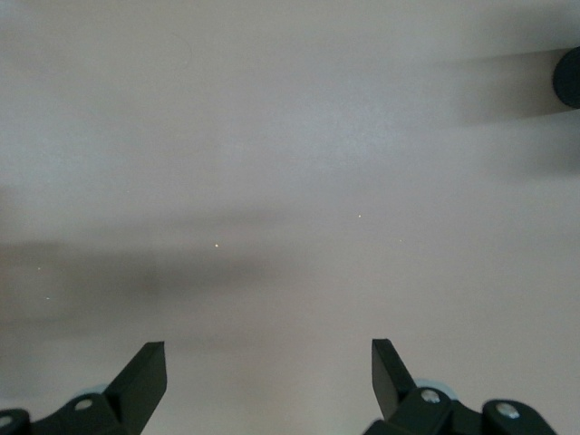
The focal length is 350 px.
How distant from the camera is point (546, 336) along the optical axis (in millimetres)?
618

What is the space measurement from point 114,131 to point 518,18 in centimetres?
66.5

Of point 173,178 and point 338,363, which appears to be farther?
point 338,363

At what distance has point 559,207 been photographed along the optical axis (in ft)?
1.912

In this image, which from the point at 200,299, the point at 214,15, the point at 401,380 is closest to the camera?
the point at 401,380

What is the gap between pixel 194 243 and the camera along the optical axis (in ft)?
1.955

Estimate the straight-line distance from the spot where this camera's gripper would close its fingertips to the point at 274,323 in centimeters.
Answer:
47.0

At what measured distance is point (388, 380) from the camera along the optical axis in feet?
0.415

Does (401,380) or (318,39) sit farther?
(318,39)

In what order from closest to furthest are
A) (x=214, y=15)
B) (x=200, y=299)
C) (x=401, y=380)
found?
(x=401, y=380), (x=214, y=15), (x=200, y=299)

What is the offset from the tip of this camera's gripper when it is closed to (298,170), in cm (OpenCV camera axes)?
(2.1, -13.9, 41.3)

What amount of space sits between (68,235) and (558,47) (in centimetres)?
85.6

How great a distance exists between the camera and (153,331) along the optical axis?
620mm

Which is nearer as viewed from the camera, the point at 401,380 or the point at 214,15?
the point at 401,380

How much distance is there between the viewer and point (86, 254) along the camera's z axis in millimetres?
600

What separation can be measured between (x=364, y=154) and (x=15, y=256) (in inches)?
24.46

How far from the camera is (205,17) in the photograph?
1.783 ft

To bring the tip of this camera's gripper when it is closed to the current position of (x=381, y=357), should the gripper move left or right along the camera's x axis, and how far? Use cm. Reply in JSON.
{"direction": "right", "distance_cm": 4.9}

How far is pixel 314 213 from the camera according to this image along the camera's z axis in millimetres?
587

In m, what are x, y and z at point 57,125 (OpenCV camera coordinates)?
(-0.384, -0.153, 0.568)

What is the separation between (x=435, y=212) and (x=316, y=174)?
0.686 ft

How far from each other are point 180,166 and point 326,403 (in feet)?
1.627

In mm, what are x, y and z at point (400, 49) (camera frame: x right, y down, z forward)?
(170, -267, 549)

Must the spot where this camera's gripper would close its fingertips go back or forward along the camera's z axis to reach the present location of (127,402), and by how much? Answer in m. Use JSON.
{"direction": "back", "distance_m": 0.044}

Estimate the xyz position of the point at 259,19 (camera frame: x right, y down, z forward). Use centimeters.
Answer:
(-5.1, -31.1, 54.4)

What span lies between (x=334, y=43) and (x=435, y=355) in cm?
55.9

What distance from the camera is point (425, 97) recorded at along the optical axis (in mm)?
559
